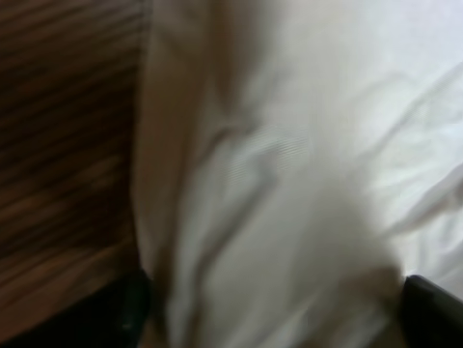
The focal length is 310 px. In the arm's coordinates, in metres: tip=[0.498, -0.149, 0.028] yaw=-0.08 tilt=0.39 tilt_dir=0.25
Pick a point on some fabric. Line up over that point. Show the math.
Fabric: at (361, 126)
Where the gripper would land: (244, 232)
Error right in the picture ≈ 0.052 m
Error up in the picture ≈ 0.039 m
Picture right, in the arm's axes = (cos(yaw), sin(yaw)) = (cos(-0.08), sin(-0.08)) = (0.997, -0.080)
Picture up, in the arm's axes = (-sin(yaw), cos(yaw)) = (0.080, 0.997)
Move = error right × picture right + error up × picture up = 0.052 × (0.997, -0.080) + 0.039 × (0.080, 0.997) = (0.055, 0.035) m
Goal = tip + move = (0.498, -0.149) + (0.055, 0.035) = (0.553, -0.114) m
Length of the move = √(0.055² + 0.035²) = 0.065 m
Already lined up (within 0.02 m)? 0.065 ≥ 0.02, so no
